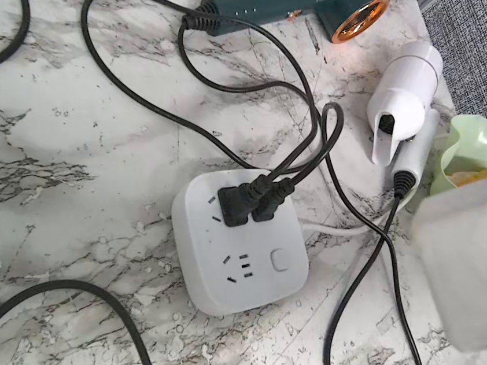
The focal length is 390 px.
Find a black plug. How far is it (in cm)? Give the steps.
Position in the image: (281, 189)
Endpoints: (256, 222), (289, 179)
Size in pixels = sqrt((289 - 256)**2 + (222 - 179)**2) = 54 px
Real size ~ 4.1 cm
Distance = focal length * real size / size in pixels = 390 * 4.1 / 54 = 29.6 cm
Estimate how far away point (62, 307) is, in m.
0.230
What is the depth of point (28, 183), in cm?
24.1
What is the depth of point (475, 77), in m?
0.645
